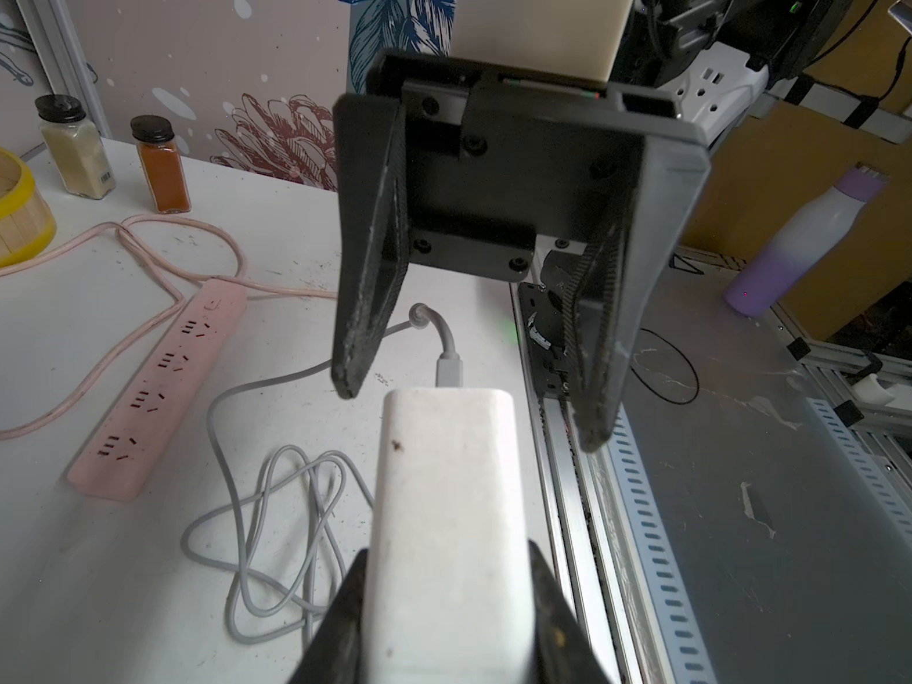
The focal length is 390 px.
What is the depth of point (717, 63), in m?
0.350
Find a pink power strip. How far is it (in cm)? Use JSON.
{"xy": [116, 460], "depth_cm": 30.9}
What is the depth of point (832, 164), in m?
0.651
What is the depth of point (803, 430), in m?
0.563
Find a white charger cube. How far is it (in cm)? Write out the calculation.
Pixel: (449, 584)
Endpoints: (371, 542), (527, 542)
Size in the image = 527 - 371 = 156 px
Physical size: about 2.9 cm
Distance from the camera = focal length * physical size / size in the image = 390 * 2.9 / 156 = 7.2 cm
